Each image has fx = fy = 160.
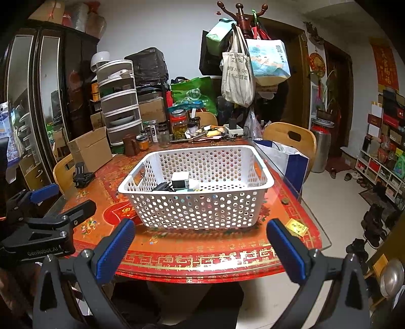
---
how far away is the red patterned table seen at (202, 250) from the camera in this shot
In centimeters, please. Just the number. 29.2
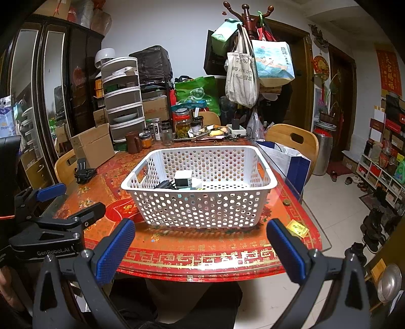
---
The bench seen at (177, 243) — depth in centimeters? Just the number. 31.3
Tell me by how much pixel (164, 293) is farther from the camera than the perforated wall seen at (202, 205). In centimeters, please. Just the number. 48.4
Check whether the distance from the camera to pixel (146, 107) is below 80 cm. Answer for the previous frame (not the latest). Nope.
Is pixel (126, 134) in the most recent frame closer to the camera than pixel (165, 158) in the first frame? Nope.
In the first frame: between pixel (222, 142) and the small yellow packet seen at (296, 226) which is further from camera pixel (222, 142)
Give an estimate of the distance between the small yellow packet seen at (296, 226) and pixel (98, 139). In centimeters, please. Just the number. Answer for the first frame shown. 93.0
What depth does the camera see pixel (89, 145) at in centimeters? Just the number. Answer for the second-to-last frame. 63.7
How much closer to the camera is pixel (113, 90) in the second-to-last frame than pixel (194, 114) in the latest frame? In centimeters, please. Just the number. 57.3
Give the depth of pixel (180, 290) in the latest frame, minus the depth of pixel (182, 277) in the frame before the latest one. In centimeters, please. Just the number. 55.2
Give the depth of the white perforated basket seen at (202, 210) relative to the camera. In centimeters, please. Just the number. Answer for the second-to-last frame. 28.6
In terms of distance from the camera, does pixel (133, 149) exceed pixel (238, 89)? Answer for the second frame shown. Nope.
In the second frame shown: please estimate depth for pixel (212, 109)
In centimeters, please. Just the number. 133.2
